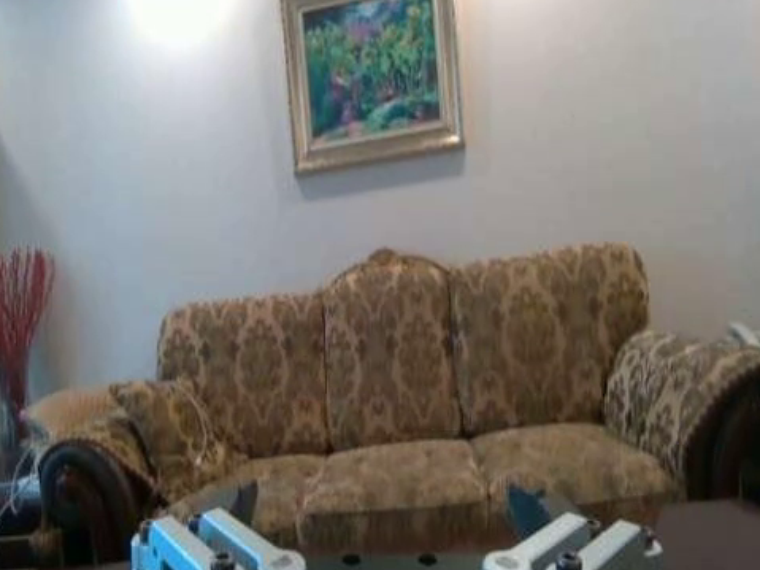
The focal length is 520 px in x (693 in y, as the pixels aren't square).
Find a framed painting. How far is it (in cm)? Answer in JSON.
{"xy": [372, 56], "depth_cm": 235.3}
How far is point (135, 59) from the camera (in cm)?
250.9
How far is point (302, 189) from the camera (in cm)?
242.7
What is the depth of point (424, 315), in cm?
210.4
